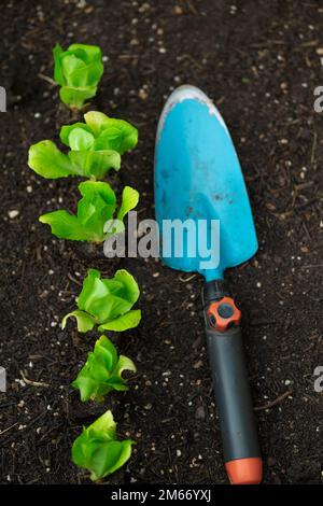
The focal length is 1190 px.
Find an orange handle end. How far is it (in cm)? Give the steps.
Location: (244, 471)
Edges: (226, 471), (262, 471)
Apparent size = 262 − 226 = 36 px
Real size ≈ 2.8 cm
Depth = focal length × real size / apparent size = 1190 × 2.8 / 36 = 92.6 cm
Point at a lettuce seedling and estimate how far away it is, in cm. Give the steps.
Location: (84, 148)
Edges: (29, 166), (137, 130)
Apparent size = √((137 − 29)² + (166 − 130)²) = 114 px
Real size ≈ 9.4 cm
Depth = focal length × real size / apparent size = 1190 × 9.4 / 114 = 98.1 cm
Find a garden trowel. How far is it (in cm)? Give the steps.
Location: (210, 250)
Edges: (184, 88), (246, 482)
Apparent size = √((246 − 184)² + (482 − 88)²) = 399 px
Real size ≈ 34.7 cm
Depth = focal length × real size / apparent size = 1190 × 34.7 / 399 = 103.5 cm
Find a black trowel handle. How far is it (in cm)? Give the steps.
Location: (232, 390)
Edges: (214, 282), (247, 482)
Apparent size = √((247 − 214)² + (482 − 282)²) = 203 px
Real size ≈ 16.1 cm
Depth = focal length × real size / apparent size = 1190 × 16.1 / 203 = 94.4 cm
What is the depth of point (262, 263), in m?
1.040
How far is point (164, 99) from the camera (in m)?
1.118
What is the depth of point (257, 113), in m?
1.110
